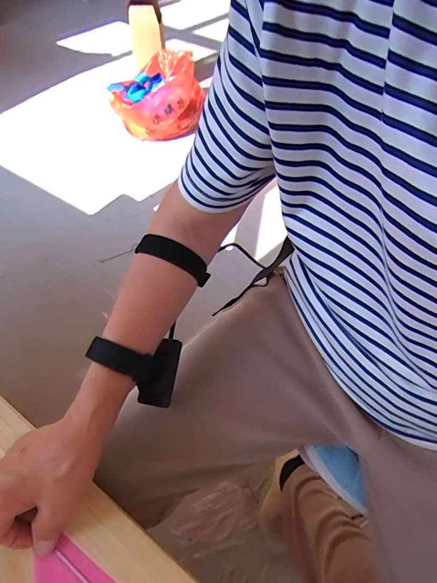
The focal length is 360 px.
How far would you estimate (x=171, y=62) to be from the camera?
4.658 feet

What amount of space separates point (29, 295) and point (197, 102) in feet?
3.341

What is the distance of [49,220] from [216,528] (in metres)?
1.081

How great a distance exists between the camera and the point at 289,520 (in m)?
0.625

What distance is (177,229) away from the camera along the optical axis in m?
0.339

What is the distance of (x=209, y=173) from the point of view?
0.295m

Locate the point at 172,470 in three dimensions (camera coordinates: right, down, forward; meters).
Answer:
(-0.049, 0.191, 0.386)

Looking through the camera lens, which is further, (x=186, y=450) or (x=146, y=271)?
(x=186, y=450)

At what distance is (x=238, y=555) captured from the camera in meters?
0.740

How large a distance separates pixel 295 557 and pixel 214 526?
0.715 feet

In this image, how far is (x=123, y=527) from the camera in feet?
1.079

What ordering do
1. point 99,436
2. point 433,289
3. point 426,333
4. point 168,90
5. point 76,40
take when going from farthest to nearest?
point 76,40, point 168,90, point 99,436, point 426,333, point 433,289

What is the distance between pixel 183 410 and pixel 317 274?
0.671ft

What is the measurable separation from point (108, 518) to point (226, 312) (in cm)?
25.7

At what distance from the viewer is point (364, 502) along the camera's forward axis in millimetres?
426

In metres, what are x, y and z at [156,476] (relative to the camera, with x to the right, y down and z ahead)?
(-0.065, 0.194, 0.381)

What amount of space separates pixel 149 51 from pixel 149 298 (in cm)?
160.0

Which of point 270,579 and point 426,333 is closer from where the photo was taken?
point 426,333

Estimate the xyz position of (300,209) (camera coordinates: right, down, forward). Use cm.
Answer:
(6.5, -6.6, 28.9)

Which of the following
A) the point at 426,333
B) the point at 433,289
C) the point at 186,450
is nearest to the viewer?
the point at 433,289

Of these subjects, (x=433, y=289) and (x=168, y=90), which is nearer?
(x=433, y=289)

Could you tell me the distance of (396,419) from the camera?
1.099 feet

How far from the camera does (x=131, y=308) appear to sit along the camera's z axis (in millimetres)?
338
